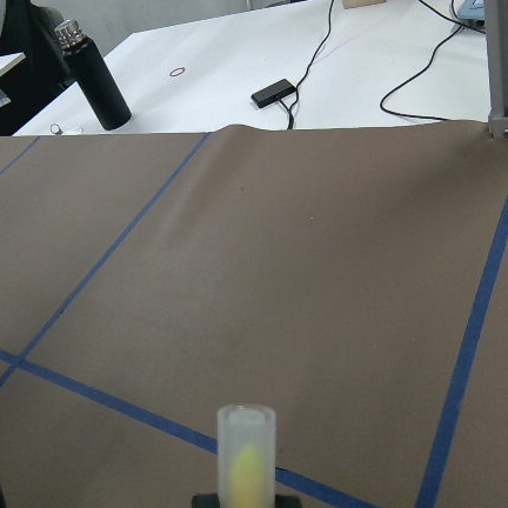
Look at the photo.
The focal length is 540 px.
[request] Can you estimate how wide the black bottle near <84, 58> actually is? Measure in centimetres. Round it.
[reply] 7
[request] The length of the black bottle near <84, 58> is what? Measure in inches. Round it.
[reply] 9
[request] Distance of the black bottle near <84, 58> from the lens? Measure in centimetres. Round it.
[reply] 108
